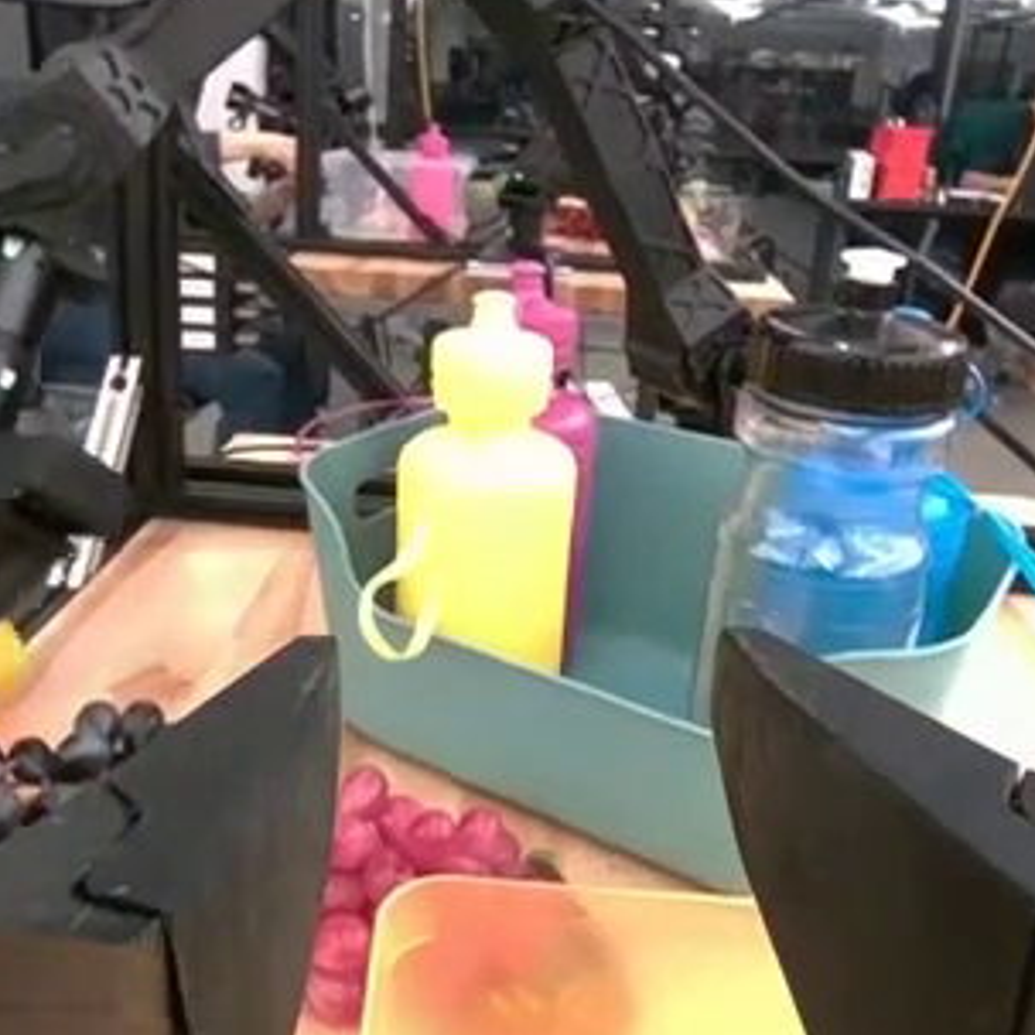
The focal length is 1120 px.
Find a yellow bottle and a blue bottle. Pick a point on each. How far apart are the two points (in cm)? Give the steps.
Yellow bottle: pixel (476, 568), depth ≈ 43.3 cm
Blue bottle: pixel (855, 374), depth ≈ 33.0 cm
Difference across the image ≈ 12.7 cm
Depth difference = 43.3 − 33.0 = 10.3 cm
Total distance = √(difference across the image² + depth difference²) = √(12.7² + 10.3²) = 16.4 cm
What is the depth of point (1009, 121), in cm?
373.5
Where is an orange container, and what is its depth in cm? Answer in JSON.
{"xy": [575, 1005], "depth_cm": 31.9}
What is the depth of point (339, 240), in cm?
180.9
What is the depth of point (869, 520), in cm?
34.9
